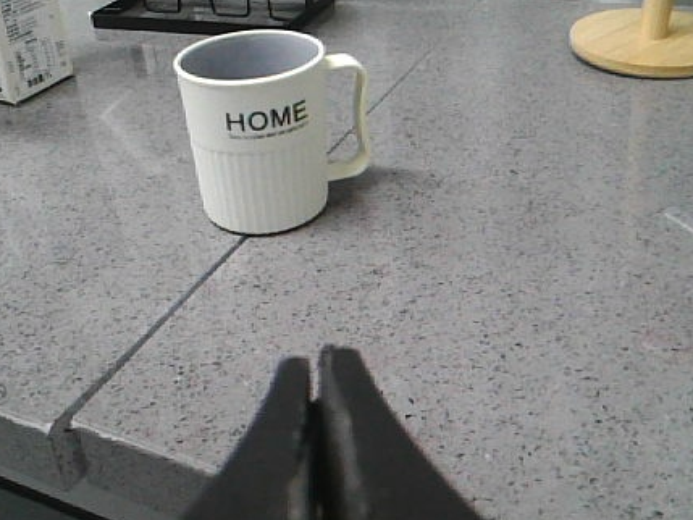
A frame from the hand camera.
The spot at pixel <288, 480> lies at roughly 82 millimetres from the camera.
The camera sees the spot at pixel <438, 335> at a depth of 375 millimetres.
Given the spot at pixel <608, 375> and the spot at pixel <640, 507>, the farther one from the lens is the spot at pixel <608, 375>.
Judging by eye, the spot at pixel <530, 189> is 480 millimetres from the camera.
